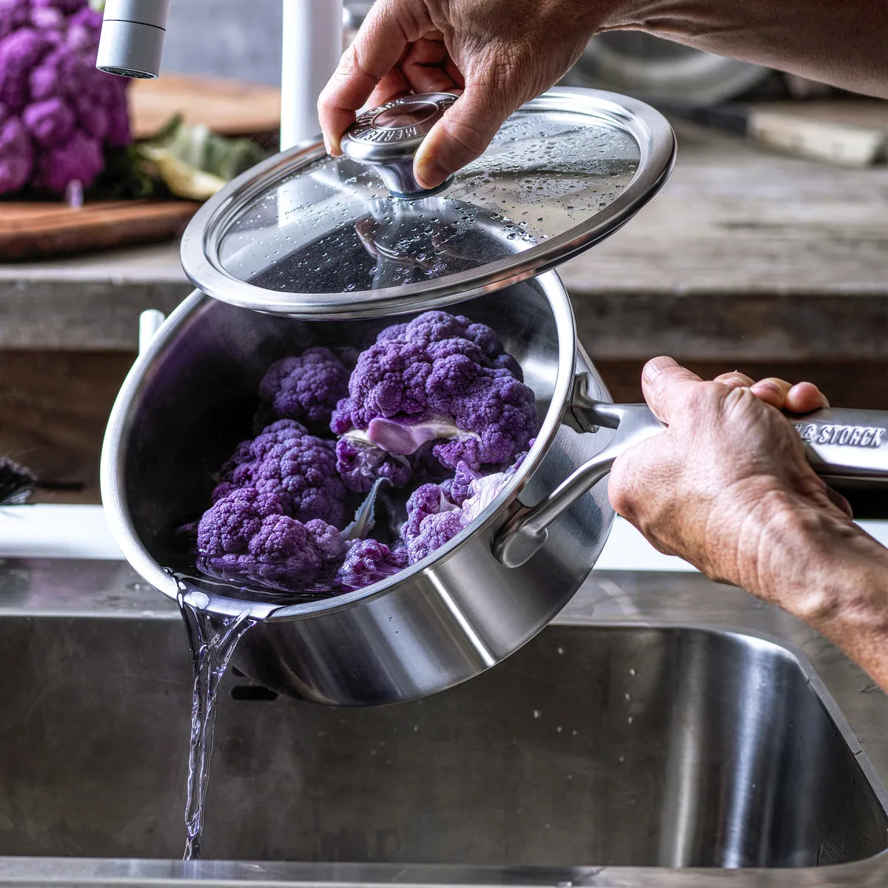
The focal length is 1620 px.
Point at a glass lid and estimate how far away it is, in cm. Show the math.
Position in the image: (416, 230)
Edges: (186, 266), (672, 152)
Size in pixels = √((672 - 186)² + (266 - 152)²) = 499 px
Actual size ≈ 20.6 cm
Distance = focal length × actual size / size in pixels = 1620 × 20.6 / 499 = 66.9 cm
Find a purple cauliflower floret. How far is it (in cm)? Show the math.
Position in the image: (439, 394)
Edges: (350, 382), (534, 405)
Size in pixels = √((534 - 350)² + (405 - 382)²) = 185 px
Actual size ≈ 8.1 cm
Distance = focal length × actual size / size in pixels = 1620 × 8.1 / 185 = 70.9 cm
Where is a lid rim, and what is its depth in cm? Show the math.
Position in the image: (454, 283)
Edges: (192, 283), (671, 169)
Size in pixels = √((671 - 192)² + (283 - 169)²) = 492 px
Actual size ≈ 19.4 cm
Distance = focal length × actual size / size in pixels = 1620 × 19.4 / 492 = 63.9 cm
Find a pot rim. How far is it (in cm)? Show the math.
Position in the image: (348, 598)
Edges: (106, 509), (558, 427)
Size in pixels = √((558 - 106)² + (509 - 427)²) = 459 px
Actual size ≈ 18.7 cm
Distance = focal length × actual size / size in pixels = 1620 × 18.7 / 459 = 66.0 cm
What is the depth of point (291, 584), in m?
0.67
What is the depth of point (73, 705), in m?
0.79
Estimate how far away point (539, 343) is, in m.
0.76
